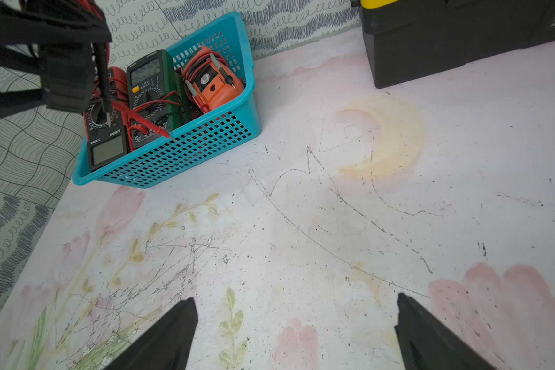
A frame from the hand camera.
Prompt: what move, relative to the hand itself, reaches the green-edged multimeter @ (153, 79)
Report lengths in centimetres.
Response: Move 24.5 cm left, 7.9 cm up and 34.9 cm forward.

Prompt: 50 cm forward along the gripper axis — would that still leave it short of the basket @ (230, 124)?
Response: no

Prompt: Distance and direction, both horizontal and vertical, from the gripper's aim to the basket @ (230, 124) (centimetres)?
Response: Go 10.4 cm left and 1.7 cm up.

